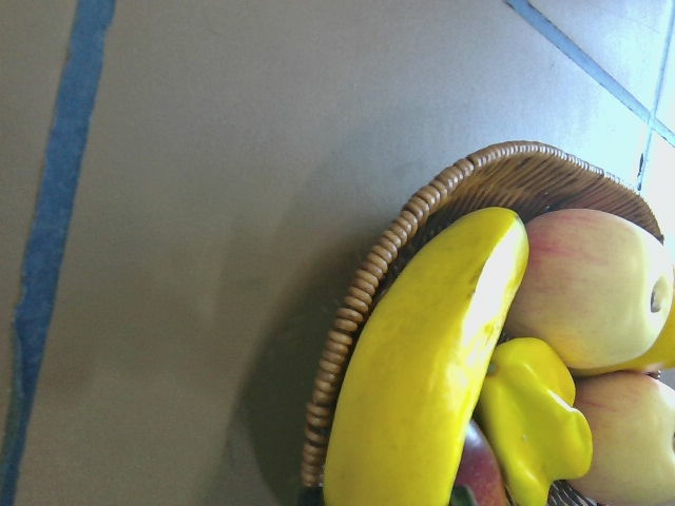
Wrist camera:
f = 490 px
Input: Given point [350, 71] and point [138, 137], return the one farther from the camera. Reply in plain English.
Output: Point [350, 71], it's more distant.
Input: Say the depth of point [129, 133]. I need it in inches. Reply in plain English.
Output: Depth: 6 inches.
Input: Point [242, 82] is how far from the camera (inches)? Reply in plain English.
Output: Roughly 7 inches.
